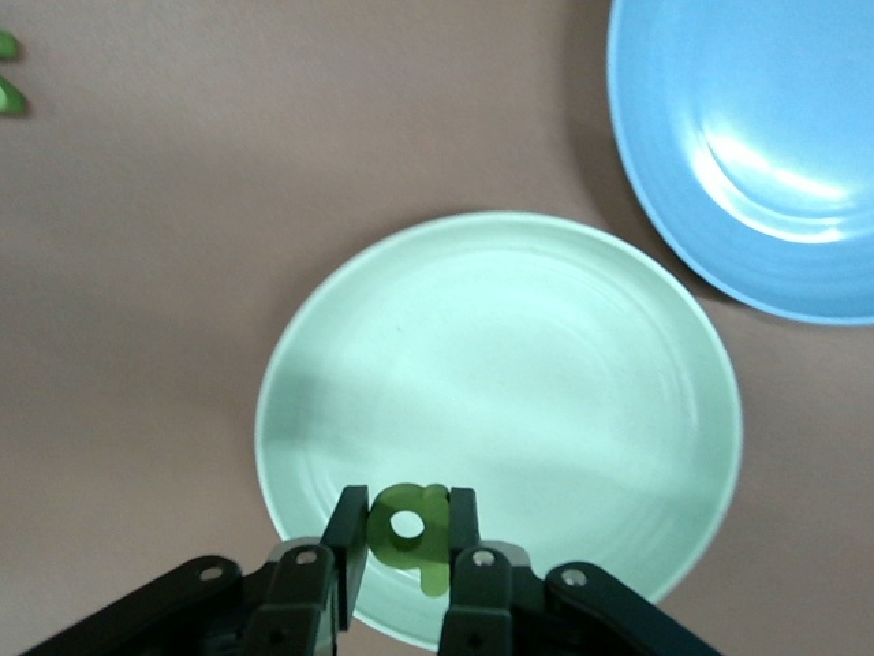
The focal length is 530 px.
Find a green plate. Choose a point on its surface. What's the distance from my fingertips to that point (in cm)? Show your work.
Where the fingertips would meet: pixel (408, 533), depth ≈ 16.4 cm
Green plate: pixel (511, 356), depth ≈ 22.7 cm
Forward = object depth - fingertip depth = 22.7 - 16.4 = 6.3 cm
Right of the fingertips ≈ 4.0 cm
Down from the fingertips ≈ -5.3 cm
Distance = √(forward² + right² + down²) = √(6.3² + 4.0² + (-5.3)²) = 9.2 cm
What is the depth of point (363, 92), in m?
0.207
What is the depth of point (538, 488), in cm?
24.2
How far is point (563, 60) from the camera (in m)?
0.204
